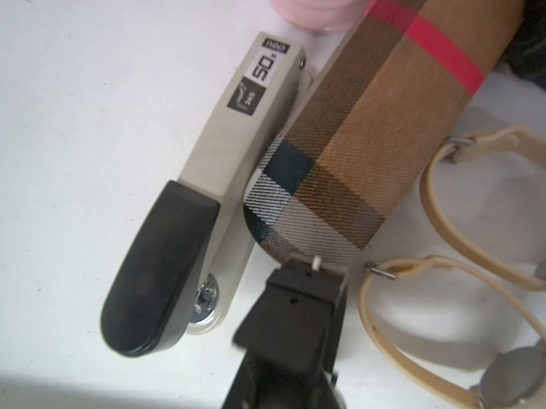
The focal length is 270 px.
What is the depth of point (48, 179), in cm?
18.9
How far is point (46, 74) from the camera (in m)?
0.20
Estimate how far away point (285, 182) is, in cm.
11.6
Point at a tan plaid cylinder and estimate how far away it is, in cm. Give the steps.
Pixel: (350, 153)
Edge pixels: (325, 67), (438, 146)
Size in pixels = sqrt((438 - 325)**2 + (146 - 67)**2) = 138 px
Actual size ~ 5.7 cm
Depth = focal length * actual size / size in pixels = 270 * 5.7 / 138 = 11.2 cm
